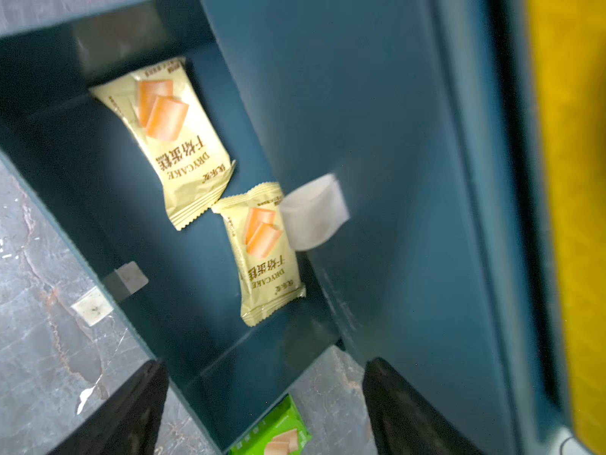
Input: If a cloth were dragged sideways across the view toward the right, which would be the final one it met, the green packet at column 281, row 421 or the cream packet at column 150, row 97? Answer in JSON.
Output: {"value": "the green packet"}
Input: If the cream packet at column 150, row 97 were stacked directly on top of the green packet at column 281, row 421, which way would the cream packet at column 150, row 97 have to shift sideways in the image: left or right? Answer in JSON.
Output: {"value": "right"}
